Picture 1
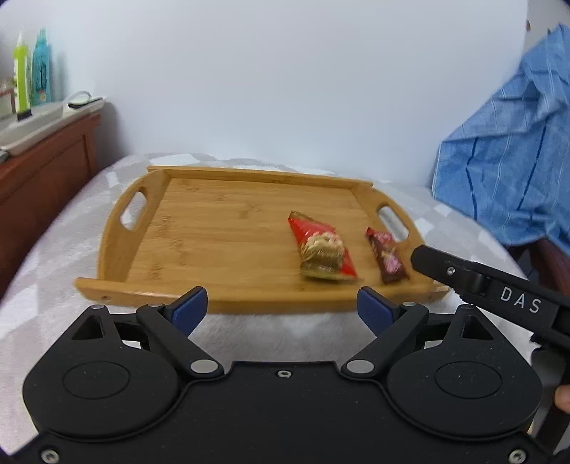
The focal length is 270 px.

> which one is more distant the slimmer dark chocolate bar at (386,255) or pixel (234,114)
Pixel (234,114).
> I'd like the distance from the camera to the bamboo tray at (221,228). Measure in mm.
309 mm.
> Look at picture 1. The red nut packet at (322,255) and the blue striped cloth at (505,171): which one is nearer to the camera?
The red nut packet.
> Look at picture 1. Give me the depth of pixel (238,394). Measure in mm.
51 mm.
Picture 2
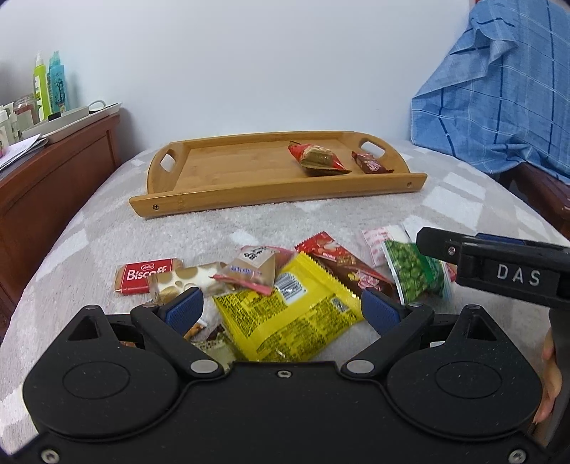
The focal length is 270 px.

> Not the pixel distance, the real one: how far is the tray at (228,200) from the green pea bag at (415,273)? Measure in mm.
206 mm.
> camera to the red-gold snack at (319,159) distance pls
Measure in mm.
322 mm.
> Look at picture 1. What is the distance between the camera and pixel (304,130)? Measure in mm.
553 mm.
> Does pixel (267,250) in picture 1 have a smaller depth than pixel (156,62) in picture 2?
Yes.
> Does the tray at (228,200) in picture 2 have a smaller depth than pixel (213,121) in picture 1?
Yes.
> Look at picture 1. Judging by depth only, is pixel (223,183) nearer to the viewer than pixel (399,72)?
Yes.
